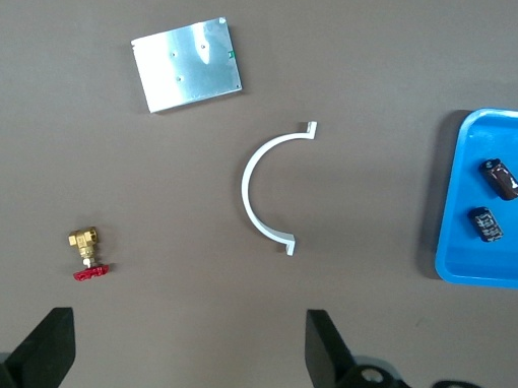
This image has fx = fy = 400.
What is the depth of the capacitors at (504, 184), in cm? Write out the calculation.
Actual span ≈ 6.9 cm
Opposite edges: (485, 160), (515, 198)
Span in pixels = √((515 − 485)² + (198 − 160)²) = 48 px
Distance from the camera = focal length × actual span / span in pixels = 400 × 6.9 / 48 = 57.5 cm
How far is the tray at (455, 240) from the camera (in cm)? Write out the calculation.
Actual span ≈ 26.6 cm
Opposite edges: (484, 109), (484, 285)
Span in pixels = 285 − 109 = 176 px
Distance from the camera = focal length × actual span / span in pixels = 400 × 26.6 / 176 = 60.5 cm
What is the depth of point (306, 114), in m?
0.579
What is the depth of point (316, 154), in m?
0.589
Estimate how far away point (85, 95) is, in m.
0.570
